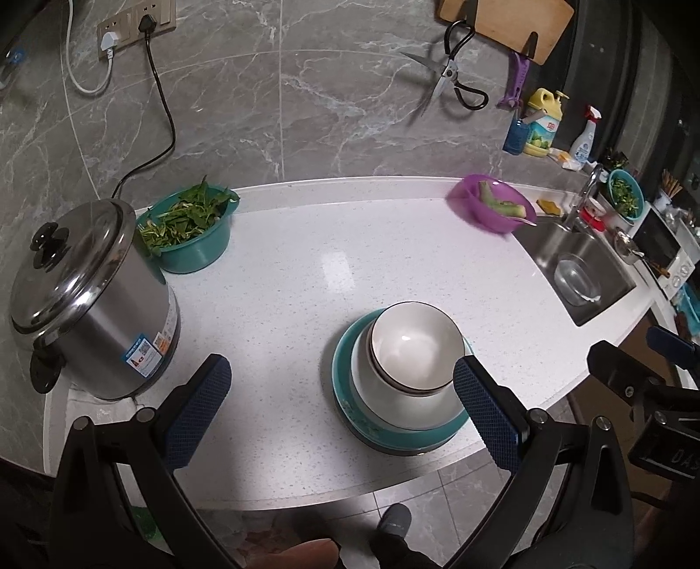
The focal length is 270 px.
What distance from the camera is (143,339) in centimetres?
24.4

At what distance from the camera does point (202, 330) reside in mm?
366

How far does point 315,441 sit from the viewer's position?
0.28 metres

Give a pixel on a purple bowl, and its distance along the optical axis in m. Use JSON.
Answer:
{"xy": [493, 207], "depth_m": 0.564}

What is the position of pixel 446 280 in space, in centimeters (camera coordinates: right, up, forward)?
(19.3, 0.6, 47.2)

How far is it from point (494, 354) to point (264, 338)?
35.4 centimetres

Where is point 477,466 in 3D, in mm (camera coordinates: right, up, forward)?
(627, -838, 917)

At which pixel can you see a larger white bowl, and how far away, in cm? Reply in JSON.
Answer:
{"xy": [394, 405], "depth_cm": 25.2}

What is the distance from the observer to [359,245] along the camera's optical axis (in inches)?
20.35

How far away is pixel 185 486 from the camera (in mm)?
214

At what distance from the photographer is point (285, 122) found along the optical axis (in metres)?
0.44

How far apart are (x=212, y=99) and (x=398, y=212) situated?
0.47 m

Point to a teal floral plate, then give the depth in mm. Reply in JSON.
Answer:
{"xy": [351, 405], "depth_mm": 283}

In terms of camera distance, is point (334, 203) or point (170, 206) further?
point (334, 203)

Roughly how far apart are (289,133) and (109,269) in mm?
403

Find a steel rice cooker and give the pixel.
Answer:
(87, 302)

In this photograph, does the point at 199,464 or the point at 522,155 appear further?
the point at 522,155

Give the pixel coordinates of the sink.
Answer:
(578,272)

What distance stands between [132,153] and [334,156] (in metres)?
0.42

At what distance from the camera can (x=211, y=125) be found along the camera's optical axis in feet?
1.30

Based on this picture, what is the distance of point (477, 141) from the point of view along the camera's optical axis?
55.5 centimetres

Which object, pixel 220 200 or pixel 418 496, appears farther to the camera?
pixel 418 496
